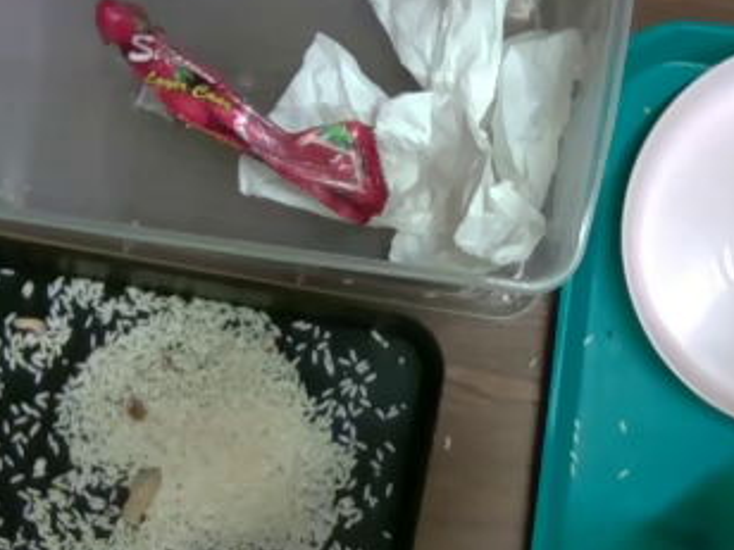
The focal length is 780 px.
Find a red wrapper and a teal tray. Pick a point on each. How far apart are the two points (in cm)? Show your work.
Red wrapper: pixel (322, 155), depth ≈ 34.2 cm
Teal tray: pixel (668, 544), depth ≈ 38.5 cm
Difference in the image plane ≈ 24.4 cm
Depth difference = 38.5 - 34.2 = 4.3 cm
Distance = √(difference in the image plane² + depth difference²) = √(24.4² + 4.3²) = 24.8 cm
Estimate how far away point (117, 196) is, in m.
0.375
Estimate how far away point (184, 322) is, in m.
0.375
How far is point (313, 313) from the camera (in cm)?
37.7
